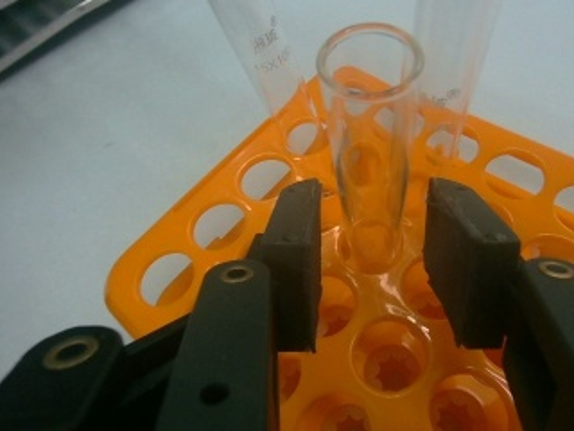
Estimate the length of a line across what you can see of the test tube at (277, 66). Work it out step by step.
Real size: about 1.3 cm
Edge pixels: (251, 80), (292, 58)
Apparent size = sqrt((292 - 251)^2 + (80 - 58)^2) = 47 px
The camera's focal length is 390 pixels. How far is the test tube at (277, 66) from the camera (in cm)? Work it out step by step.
Distance from the camera = focal length * real size / apparent size = 390 * 1.3 / 47 = 10.8 cm
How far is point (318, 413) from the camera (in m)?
0.10
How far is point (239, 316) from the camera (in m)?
0.06
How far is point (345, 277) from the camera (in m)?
0.10
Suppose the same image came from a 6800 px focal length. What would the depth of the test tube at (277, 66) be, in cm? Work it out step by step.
Distance from the camera = focal length * real size / apparent size = 6800 * 1.3 / 47 = 188.1 cm
